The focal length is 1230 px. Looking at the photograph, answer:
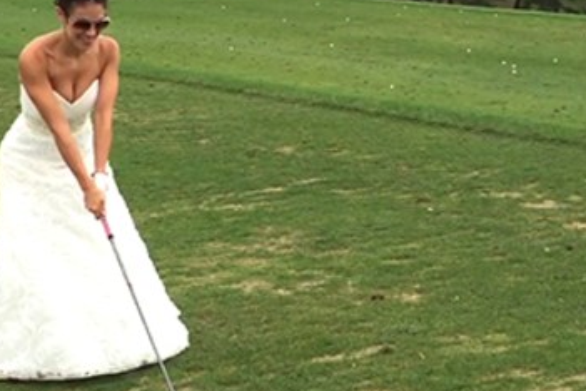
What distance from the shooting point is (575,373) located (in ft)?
20.4

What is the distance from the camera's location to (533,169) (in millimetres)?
10910

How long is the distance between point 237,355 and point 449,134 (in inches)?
253

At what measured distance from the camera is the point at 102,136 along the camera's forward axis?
6710 mm

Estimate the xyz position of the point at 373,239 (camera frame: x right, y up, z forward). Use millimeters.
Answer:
(573, -316, 8811)

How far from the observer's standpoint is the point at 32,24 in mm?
23923

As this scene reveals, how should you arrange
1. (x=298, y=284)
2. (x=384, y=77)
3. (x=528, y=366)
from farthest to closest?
(x=384, y=77)
(x=298, y=284)
(x=528, y=366)

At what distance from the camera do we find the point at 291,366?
639 centimetres

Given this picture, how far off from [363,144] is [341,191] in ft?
6.31

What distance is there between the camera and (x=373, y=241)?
28.8ft

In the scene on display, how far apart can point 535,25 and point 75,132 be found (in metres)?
19.6

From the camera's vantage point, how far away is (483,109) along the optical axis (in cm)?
1411

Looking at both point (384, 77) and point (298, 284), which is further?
point (384, 77)

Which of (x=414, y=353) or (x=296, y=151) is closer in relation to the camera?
(x=414, y=353)

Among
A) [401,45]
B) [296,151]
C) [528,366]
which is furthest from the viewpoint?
[401,45]

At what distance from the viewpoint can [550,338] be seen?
22.1 ft

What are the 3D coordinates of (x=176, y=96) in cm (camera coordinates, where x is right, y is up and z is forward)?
(-140, 119, 1474)

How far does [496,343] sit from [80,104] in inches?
102

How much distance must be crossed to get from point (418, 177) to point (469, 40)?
1232 cm

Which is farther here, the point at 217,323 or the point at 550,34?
the point at 550,34

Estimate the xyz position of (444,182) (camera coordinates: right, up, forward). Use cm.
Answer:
(130, 11, 1050)

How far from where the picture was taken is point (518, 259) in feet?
27.2

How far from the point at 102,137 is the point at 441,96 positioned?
9272 millimetres
